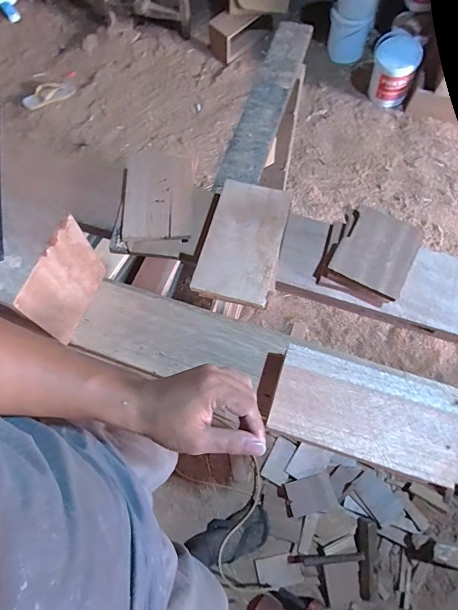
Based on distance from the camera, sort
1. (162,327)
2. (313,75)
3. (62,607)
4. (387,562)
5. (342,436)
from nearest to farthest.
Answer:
(62,607) < (342,436) < (162,327) < (387,562) < (313,75)

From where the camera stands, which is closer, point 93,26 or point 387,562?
point 387,562

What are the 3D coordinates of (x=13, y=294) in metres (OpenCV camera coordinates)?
(-0.231, -0.011, 0.406)

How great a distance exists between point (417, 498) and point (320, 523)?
289 mm

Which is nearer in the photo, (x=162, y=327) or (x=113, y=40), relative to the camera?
(x=162, y=327)

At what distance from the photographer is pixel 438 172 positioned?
147.9cm

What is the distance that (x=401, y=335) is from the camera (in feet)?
4.29

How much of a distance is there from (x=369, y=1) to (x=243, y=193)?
1.35m

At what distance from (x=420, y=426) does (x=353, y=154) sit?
54.01 inches

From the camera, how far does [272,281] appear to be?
22.11 inches

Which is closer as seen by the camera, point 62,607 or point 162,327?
point 62,607

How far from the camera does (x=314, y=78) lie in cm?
163.2

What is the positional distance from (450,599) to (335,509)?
34.1cm

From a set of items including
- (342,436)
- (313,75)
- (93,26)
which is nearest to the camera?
(342,436)

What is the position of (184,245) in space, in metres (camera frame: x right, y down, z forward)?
(-0.071, -0.095, 0.606)

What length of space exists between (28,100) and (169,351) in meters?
1.81

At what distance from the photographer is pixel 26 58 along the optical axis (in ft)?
6.12

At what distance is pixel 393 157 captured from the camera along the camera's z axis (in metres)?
1.52

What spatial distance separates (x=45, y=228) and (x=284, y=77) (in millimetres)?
597

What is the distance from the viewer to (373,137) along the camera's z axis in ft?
5.12

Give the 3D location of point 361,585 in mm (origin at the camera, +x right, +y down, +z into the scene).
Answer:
(370, 783, 1057)

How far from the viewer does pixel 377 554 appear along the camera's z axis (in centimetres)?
106.7

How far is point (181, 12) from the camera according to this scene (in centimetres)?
165.0
